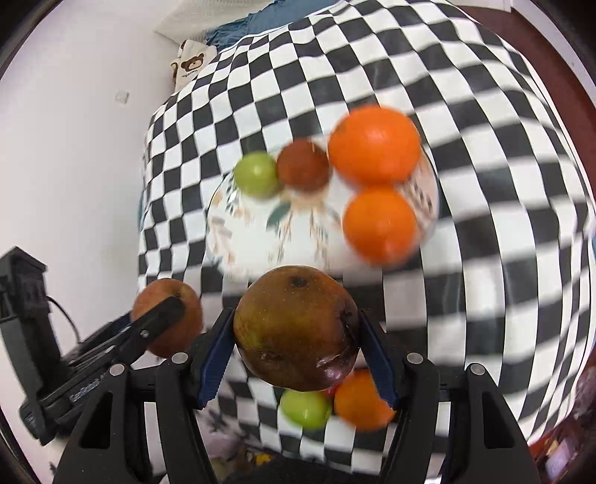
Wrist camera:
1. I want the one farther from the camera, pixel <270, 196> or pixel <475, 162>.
pixel <270, 196>
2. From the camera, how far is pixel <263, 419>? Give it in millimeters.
266
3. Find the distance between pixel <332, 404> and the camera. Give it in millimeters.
211
